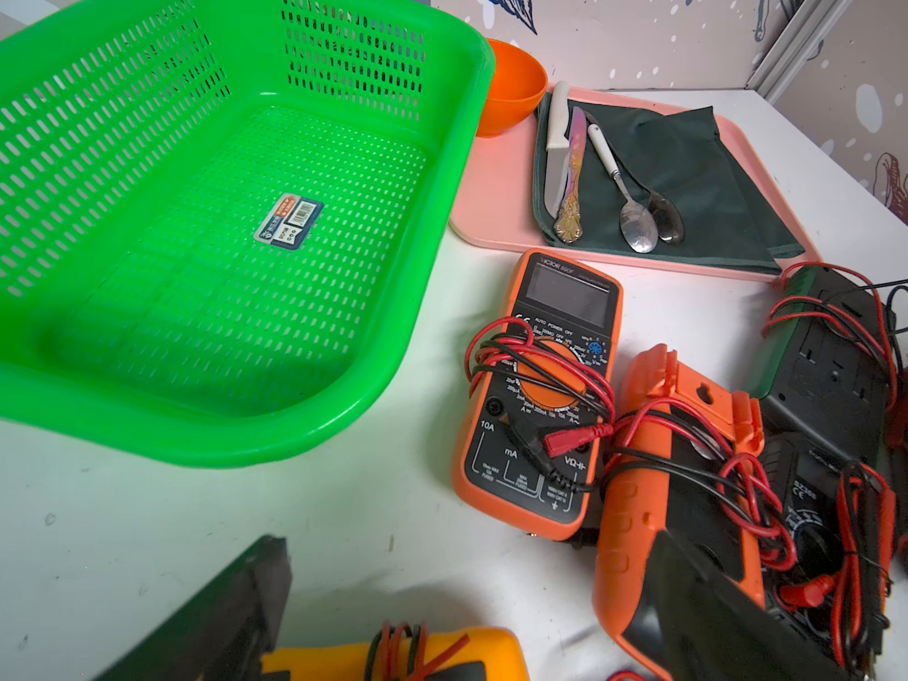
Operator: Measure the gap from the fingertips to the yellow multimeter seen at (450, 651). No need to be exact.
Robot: About 9 centimeters straight-line.
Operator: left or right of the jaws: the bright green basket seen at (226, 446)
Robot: I'd say left.
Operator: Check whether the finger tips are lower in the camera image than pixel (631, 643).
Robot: No.
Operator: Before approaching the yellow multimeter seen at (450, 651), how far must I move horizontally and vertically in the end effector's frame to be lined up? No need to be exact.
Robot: Shift 1 centimeter left and 9 centimeters down.
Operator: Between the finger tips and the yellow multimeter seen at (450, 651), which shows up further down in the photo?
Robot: The yellow multimeter seen at (450, 651) is further down in the photo.
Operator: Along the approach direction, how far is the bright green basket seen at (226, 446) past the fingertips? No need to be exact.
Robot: It's 4 centimeters.
